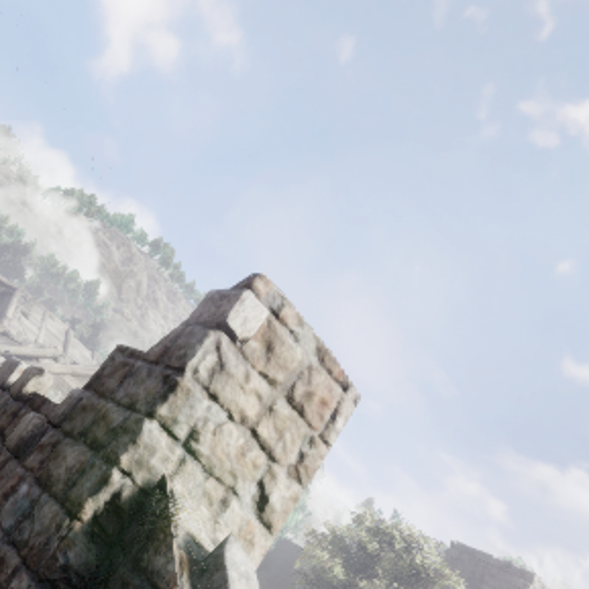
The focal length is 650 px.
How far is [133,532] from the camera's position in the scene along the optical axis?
4.00 m

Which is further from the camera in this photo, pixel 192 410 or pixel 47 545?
pixel 192 410

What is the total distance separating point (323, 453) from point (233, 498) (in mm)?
769

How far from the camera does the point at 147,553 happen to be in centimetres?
378

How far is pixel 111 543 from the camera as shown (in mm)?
3979

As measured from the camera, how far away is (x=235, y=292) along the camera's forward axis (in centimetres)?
460

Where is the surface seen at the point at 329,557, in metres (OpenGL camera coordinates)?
(0.93, -9.25, -25.75)

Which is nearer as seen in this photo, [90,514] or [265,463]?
[90,514]

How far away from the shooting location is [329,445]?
5.00 meters

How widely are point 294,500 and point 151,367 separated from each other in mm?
1333

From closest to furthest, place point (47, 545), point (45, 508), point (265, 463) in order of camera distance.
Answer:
1. point (47, 545)
2. point (45, 508)
3. point (265, 463)

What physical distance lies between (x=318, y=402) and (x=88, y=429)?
165cm

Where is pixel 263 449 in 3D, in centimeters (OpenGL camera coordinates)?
(-25, -102, -467)

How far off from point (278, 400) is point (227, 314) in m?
0.72

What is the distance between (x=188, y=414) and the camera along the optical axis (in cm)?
432

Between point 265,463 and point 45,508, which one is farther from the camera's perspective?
point 265,463

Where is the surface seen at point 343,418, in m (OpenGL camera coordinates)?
(0.30, -0.87, -5.07)

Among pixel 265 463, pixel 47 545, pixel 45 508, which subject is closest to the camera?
pixel 47 545

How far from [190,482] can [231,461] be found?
0.31 metres

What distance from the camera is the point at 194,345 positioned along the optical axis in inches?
176

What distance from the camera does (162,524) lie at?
3.78 m

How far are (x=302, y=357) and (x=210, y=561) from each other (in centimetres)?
157

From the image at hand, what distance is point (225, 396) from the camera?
4474mm
